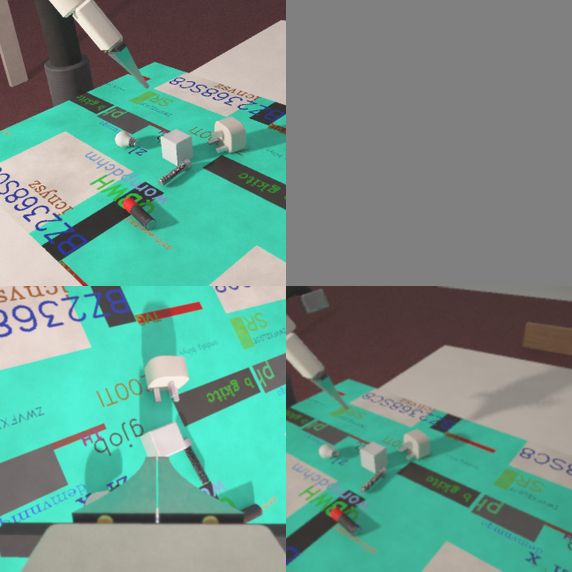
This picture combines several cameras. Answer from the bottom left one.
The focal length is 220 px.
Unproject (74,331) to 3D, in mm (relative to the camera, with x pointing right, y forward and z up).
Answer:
(-74, 243, 105)

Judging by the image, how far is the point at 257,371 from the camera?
0.999ft

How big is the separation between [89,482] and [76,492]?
0.014 meters

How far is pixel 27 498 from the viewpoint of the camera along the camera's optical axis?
202mm

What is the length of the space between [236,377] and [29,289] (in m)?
0.261

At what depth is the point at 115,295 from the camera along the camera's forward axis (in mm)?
266

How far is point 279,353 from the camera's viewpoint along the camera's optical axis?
323 millimetres

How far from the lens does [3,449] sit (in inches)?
8.03

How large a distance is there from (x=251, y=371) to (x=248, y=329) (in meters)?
0.066

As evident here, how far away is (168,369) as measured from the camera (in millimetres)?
221

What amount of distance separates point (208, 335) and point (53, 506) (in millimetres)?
271

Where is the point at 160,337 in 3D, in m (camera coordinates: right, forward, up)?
(0.022, 0.271, 0.111)

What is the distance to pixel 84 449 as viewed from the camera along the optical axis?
8.76 inches

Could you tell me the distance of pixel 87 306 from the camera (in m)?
0.253

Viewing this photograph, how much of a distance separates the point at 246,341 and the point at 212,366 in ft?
0.244

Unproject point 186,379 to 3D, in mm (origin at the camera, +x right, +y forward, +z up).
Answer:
(46, 232, 52)

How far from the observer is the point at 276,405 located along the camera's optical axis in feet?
0.989
